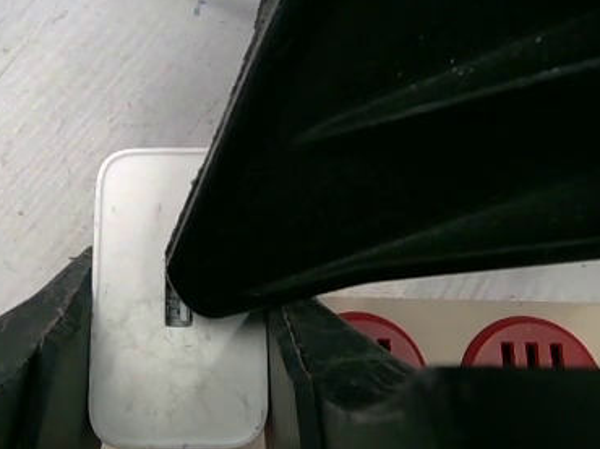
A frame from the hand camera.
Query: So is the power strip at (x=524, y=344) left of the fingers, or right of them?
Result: right
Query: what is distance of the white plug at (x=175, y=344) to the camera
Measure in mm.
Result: 115 mm
